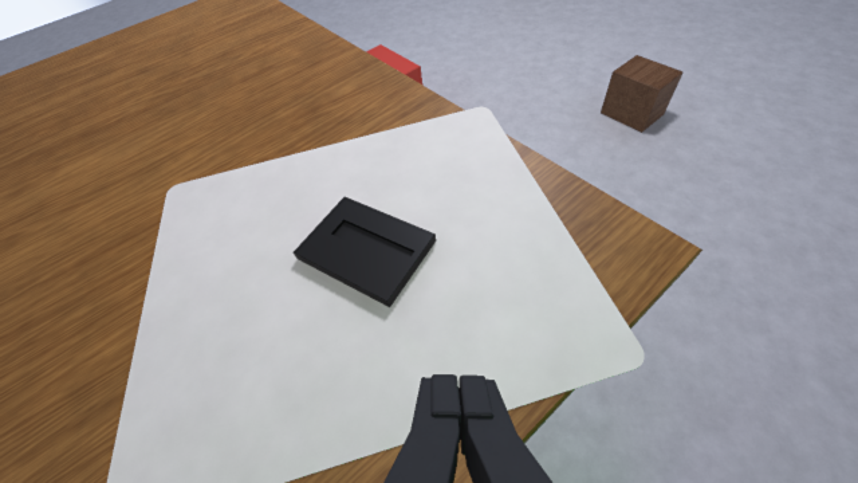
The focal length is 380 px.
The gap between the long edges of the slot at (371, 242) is 2.1 cm.
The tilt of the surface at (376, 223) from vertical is 89°.
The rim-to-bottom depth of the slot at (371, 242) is 0.4 cm.
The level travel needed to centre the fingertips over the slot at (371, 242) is 20.1 cm.
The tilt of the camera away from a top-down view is 37°.
